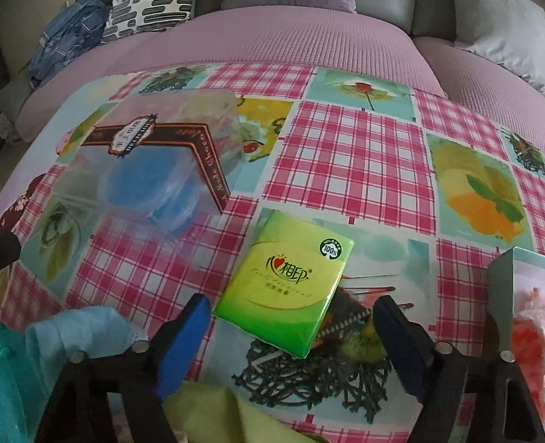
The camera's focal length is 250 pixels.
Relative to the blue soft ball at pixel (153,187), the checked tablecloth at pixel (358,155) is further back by 0.067 m.
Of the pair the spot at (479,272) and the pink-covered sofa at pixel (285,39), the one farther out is the pink-covered sofa at pixel (285,39).
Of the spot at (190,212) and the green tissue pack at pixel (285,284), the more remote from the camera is the spot at (190,212).
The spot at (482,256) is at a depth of 0.127 m.
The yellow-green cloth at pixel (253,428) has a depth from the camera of 0.083 m.
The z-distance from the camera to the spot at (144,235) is 0.157 m.
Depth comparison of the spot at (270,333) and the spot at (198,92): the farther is the spot at (198,92).
